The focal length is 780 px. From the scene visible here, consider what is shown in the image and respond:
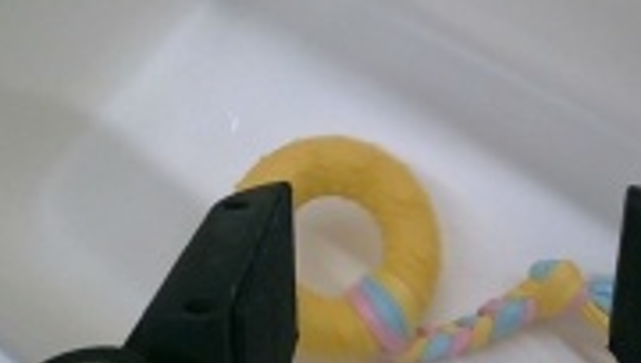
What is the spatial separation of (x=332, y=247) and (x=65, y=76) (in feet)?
0.362

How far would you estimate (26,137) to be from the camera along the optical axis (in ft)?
0.906

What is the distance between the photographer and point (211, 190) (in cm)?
28.6

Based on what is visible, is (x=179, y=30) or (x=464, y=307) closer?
(x=464, y=307)

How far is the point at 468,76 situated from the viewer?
0.938 feet

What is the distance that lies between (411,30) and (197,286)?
0.230m

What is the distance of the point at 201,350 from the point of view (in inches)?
2.93

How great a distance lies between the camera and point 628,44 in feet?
0.804

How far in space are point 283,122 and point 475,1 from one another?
83 mm

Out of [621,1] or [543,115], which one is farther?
[543,115]

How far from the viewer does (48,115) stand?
0.919 feet

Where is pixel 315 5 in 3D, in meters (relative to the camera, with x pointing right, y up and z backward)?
(-0.001, 0.068, -0.307)

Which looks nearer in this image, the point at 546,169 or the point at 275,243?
the point at 275,243

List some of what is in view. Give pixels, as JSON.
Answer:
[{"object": "yellow ring", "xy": [354, 222]}, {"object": "braided pastel cord", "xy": [478, 318]}]

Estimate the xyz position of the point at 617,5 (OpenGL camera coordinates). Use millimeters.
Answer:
(93, 55, -236)

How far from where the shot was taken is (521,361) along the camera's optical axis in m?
0.248

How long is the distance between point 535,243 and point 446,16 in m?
0.092

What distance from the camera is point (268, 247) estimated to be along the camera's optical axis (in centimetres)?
9.3
